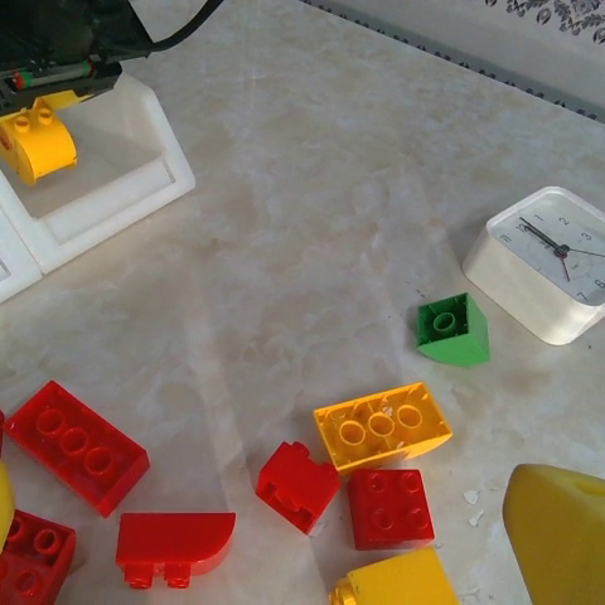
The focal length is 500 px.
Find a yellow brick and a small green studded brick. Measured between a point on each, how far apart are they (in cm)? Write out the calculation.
Yellow brick: at (397, 422), depth ≈ 24.9 cm
Small green studded brick: at (454, 330), depth ≈ 28.4 cm
Gap across the image ≈ 6.2 cm
Depth gap = 28.4 - 24.9 = 3.5 cm
Total distance = √(gap across the image² + depth gap²) = √(6.2² + 3.5²) = 7.1 cm
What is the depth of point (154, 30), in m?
0.538
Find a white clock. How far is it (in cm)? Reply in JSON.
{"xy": [552, 259], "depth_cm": 31.6}
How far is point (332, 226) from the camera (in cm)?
36.4
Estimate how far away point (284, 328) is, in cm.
30.5
